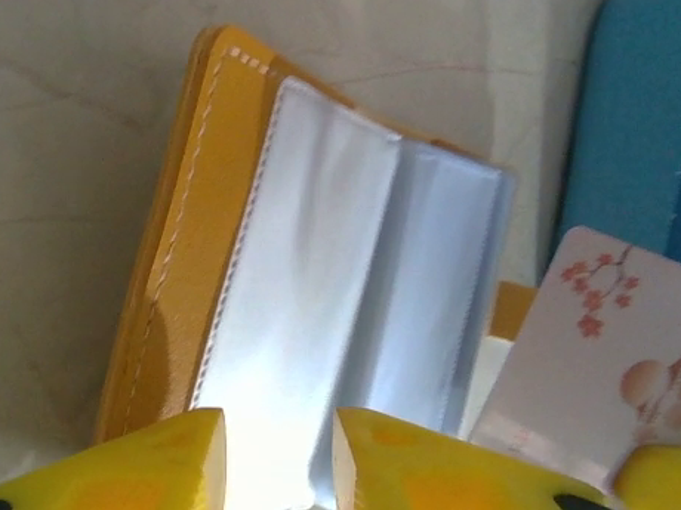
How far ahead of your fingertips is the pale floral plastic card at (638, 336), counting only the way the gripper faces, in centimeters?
4.2 centimeters

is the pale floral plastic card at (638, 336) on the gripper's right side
yes

